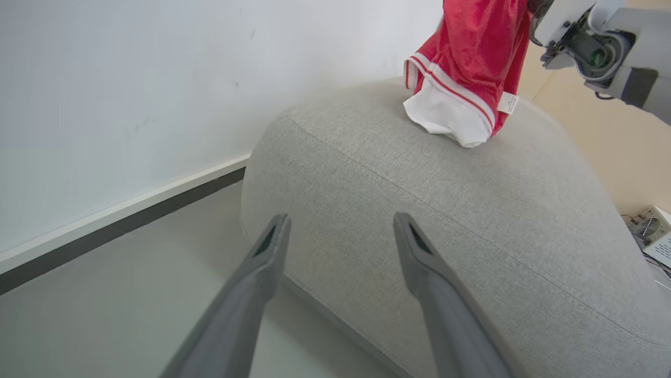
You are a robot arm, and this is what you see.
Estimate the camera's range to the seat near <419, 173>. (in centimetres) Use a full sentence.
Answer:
The distance from the camera to the seat near <419, 173> is 29.0 centimetres.
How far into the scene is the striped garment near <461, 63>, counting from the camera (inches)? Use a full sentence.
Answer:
In camera coordinates, the striped garment near <461, 63> has a depth of 11.3 inches.
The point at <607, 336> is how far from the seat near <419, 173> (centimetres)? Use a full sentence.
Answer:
A string stretched from the seat near <419, 173> to the point at <607, 336> would measure 23.6 centimetres.
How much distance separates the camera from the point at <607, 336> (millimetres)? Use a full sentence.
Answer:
The camera is separated from the point at <607, 336> by 225 millimetres.
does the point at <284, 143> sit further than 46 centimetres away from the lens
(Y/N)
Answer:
N
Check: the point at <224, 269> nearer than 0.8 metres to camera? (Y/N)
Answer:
Y
